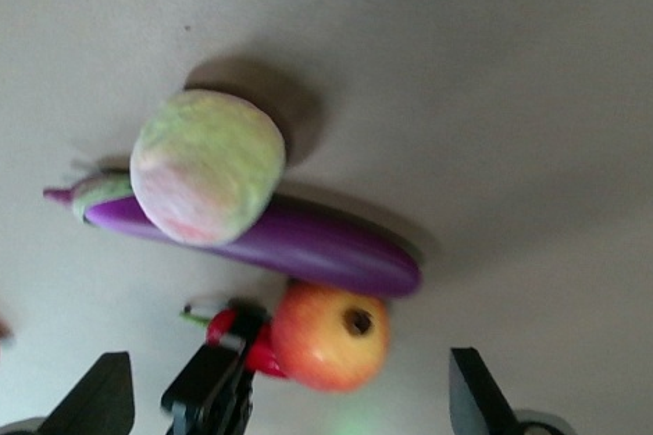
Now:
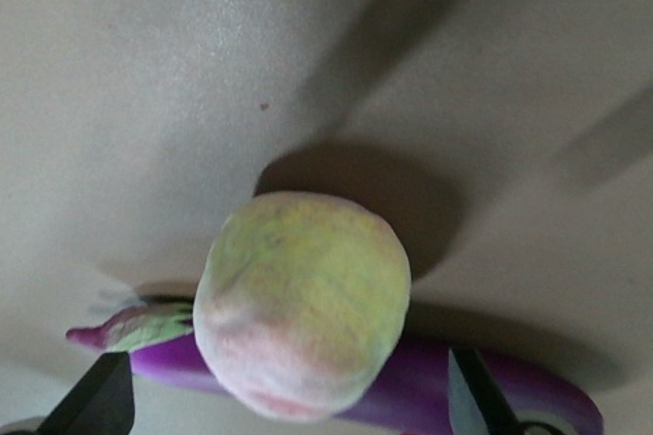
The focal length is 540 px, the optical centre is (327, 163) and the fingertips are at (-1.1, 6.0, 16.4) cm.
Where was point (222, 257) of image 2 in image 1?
[151, 128]
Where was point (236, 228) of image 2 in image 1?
[162, 110]
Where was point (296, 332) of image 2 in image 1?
[192, 177]
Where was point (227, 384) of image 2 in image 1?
[149, 214]
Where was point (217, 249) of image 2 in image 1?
[148, 123]
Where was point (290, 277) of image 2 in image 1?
[192, 142]
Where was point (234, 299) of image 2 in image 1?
[154, 154]
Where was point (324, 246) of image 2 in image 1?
[218, 126]
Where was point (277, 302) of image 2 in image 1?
[182, 157]
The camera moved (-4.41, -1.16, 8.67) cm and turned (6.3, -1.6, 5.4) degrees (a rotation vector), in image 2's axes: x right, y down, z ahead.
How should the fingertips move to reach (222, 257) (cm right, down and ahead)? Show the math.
In image 1: (151, 128)
Lens distortion: small
With the camera's turn undone = (151, 128) rotated by (-6.3, 1.6, -5.4) degrees = (168, 203)
Disparity in x = 168 − 222 = -54 px
Pixels from centre = 168 − 327 = -159 px
Depth = (focal length × move right − pixels from centre × move ahead) ÷ disparity = (540 × (-4.41) − (-159) × 8.67) ÷ (-54) = (-2381.4 − (-1378.53)) ÷ (-54) = -1002.87 ÷ (-54) = 18.6 cm
Right of the camera = (x − centre x) × depth ÷ focal length = (222 − 327) × 18.6 ÷ 540 = -3.6 cm
Down from the camera = (y − centre y) × depth ÷ focal length = (257 − 163) × 18.6 ÷ 540 = 3.2 cm
Offset = (right, down, depth) − fingertips = (-3.6, 3.2, 18.6) − (-1.1, 6.0, 16.4) = (-2.5, -2.8, 2.2) cm
Between the fingers? no
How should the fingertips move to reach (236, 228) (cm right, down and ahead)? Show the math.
In image 1: (162, 110)
Lens distortion: small
With the camera's turn undone = (162, 110) rotated by (-6.3, 1.6, -5.4) degrees = (177, 185)
Disparity in x = 177 − 236 = -59 px
Pixels from centre = 177 − 327 = -150 px
Depth = (focal length × move right − pixels from centre × move ahead) ÷ disparity = (540 × (-4.41) − (-150) × 8.67) ÷ (-59) = (-2381.4 − (-1300.5)) ÷ (-59) = -1080.9 ÷ (-59) = 18.3 cm
Right of the camera = (x − centre x) × depth ÷ focal length = (236 − 327) × 18.3 ÷ 540 = -3.1 cm
Down from the camera = (y − centre y) × depth ÷ focal length = (228 − 163) × 18.3 ÷ 540 = 2.2 cm
Offset = (right, down, depth) − fingertips = (-3.1, 2.2, 18.3) − (-1.1, 6.0, 16.4) = (-2.0, -3.8, 1.9) cm
Between the fingers? no
